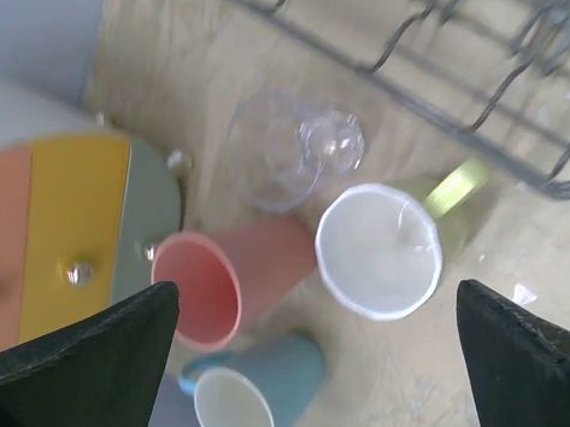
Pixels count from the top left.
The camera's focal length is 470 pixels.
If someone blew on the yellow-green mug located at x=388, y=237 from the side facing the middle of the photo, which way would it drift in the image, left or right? right
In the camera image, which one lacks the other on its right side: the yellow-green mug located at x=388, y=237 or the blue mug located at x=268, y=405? the yellow-green mug
